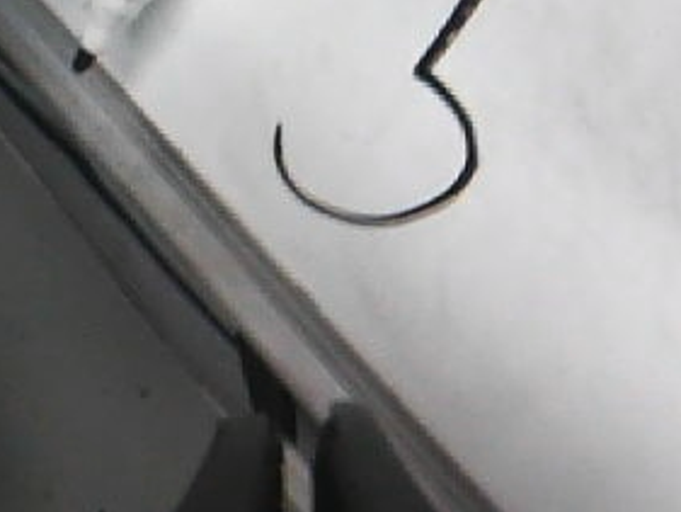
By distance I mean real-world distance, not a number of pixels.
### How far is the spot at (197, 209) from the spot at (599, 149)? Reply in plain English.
Estimated: 10.9 centimetres.

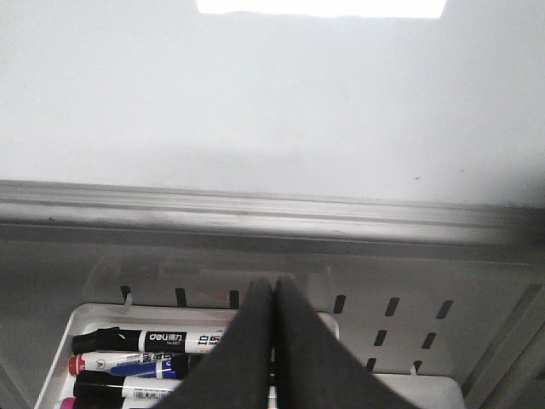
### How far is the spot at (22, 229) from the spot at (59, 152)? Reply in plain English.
Estimated: 4.1 centimetres.

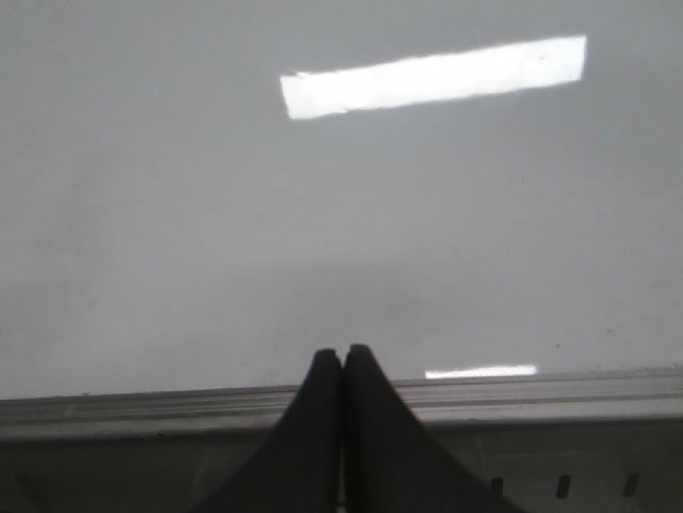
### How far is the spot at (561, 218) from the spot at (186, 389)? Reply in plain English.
Estimated: 18.2 centimetres.

